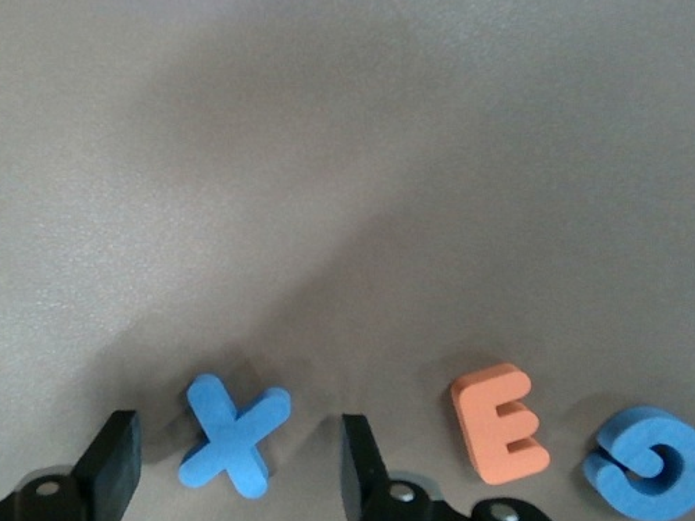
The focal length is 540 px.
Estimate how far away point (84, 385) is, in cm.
15.7
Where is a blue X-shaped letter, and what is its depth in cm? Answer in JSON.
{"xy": [232, 431], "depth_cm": 15.3}
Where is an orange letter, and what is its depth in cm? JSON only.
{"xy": [498, 425], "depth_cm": 15.2}
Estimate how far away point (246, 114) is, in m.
0.147
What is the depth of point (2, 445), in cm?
15.9
